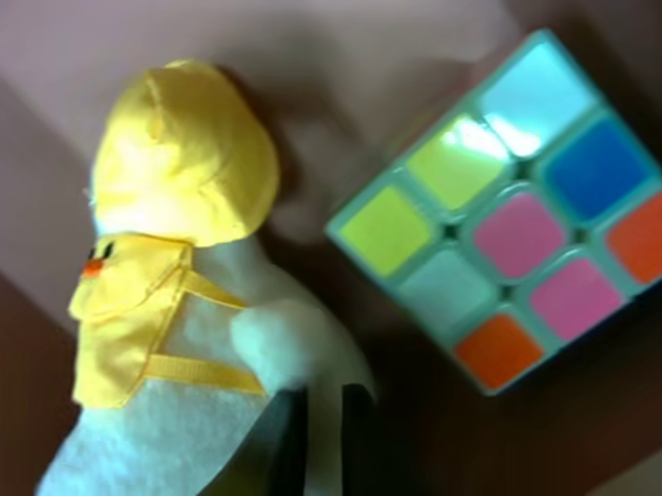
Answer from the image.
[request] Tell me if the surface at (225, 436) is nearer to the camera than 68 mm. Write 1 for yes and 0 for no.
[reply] 0
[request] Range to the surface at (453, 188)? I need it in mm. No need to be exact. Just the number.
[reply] 92
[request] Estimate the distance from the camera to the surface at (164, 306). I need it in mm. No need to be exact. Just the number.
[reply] 100
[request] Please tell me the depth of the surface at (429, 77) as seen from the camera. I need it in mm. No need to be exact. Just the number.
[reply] 137
